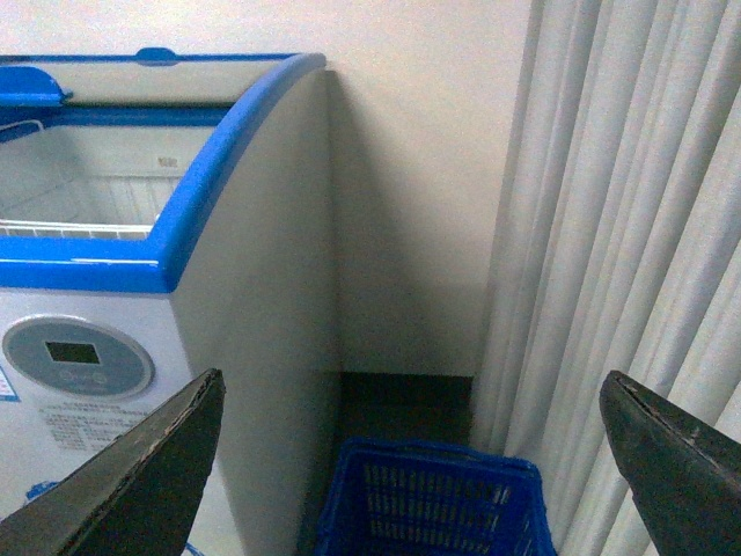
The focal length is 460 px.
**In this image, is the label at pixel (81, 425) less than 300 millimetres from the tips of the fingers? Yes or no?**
No

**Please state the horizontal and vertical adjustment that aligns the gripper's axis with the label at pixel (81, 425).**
246 millimetres to the left and 219 millimetres down

